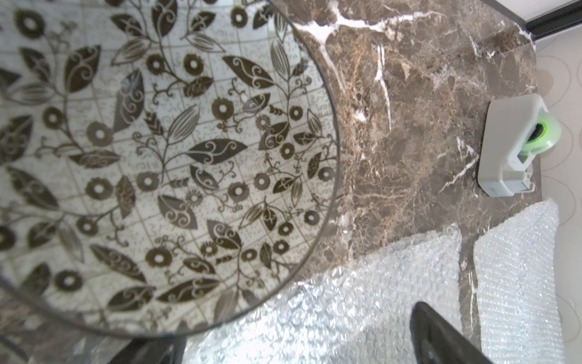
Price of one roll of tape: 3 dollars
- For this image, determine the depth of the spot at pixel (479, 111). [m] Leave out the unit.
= 0.31
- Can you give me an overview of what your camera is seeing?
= I'm looking at a brown, marbled surface with a large round item on it, decorated with dark leaves and flowers on a pale background. Two pieces of clear bubble wrap lie nearby, and a pale tape dispenser with a green roll sits near the wall. Dark, blurry parts that are probably my gripper show at the bottom edge.
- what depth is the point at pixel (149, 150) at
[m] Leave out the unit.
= 0.12
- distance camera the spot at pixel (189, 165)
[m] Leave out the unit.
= 0.13
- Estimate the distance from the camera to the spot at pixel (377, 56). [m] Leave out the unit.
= 0.21
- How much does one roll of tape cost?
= 3 dollars
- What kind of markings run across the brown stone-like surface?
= It has irregular white and pale veins, like marble.
